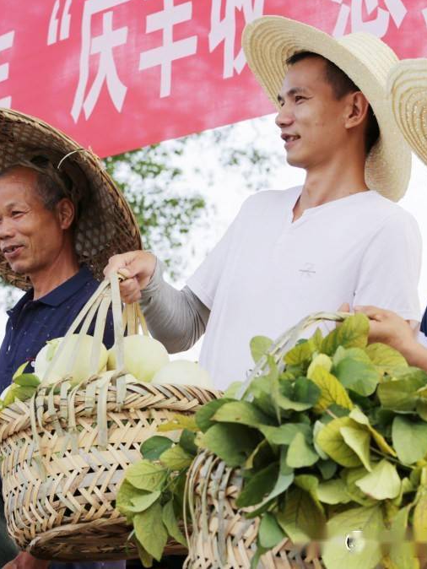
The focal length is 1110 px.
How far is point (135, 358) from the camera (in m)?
1.970
